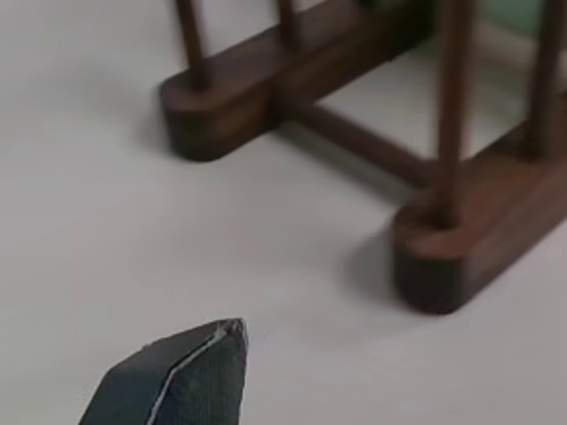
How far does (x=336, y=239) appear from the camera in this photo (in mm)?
211

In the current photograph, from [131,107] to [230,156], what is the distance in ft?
0.15

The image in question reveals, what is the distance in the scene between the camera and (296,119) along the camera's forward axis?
246 mm

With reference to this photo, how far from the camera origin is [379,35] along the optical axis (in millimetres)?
277

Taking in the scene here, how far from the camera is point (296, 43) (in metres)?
0.26

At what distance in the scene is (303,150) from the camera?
9.69 inches

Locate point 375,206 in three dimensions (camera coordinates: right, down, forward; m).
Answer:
(0.027, -0.002, 0.222)

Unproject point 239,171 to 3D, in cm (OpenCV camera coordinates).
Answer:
(-1.3, -1.2, 23.9)

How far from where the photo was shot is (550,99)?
0.19 meters

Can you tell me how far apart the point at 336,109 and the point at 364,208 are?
0.05 metres

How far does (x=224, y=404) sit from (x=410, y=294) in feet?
0.34

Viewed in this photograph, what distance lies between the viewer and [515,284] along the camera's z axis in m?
0.19

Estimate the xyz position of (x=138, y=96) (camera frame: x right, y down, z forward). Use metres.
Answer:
(-0.048, -0.039, 0.275)

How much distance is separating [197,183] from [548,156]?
0.335 ft

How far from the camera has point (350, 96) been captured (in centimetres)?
26.8

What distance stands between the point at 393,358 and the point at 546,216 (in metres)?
0.06

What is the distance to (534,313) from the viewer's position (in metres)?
0.18
